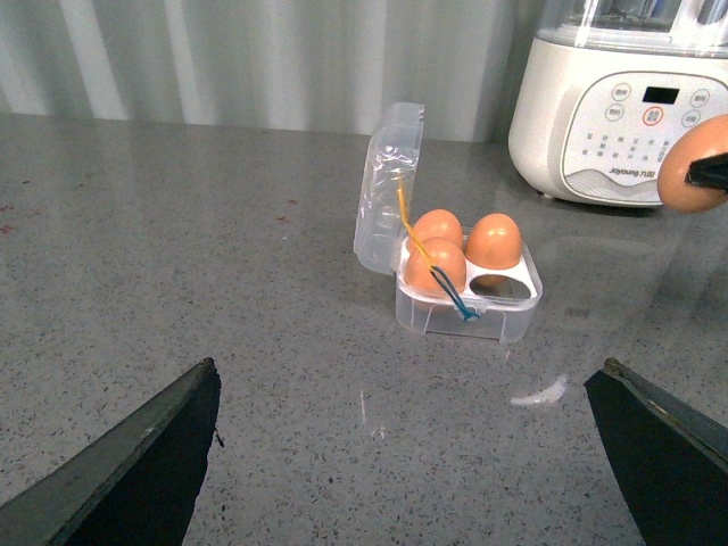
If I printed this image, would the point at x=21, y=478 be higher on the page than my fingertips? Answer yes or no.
No.

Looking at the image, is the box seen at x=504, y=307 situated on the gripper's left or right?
It's right for the box seen at x=504, y=307.

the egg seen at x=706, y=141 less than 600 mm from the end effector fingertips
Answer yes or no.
Yes

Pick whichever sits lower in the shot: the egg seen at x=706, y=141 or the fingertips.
In the shot, the fingertips appear lower than the egg seen at x=706, y=141.

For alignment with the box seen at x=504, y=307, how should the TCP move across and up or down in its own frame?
Move the gripper 3.4 in right and 3.9 in down.

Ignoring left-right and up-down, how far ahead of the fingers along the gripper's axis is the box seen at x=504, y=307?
That'd be 6.9 in.

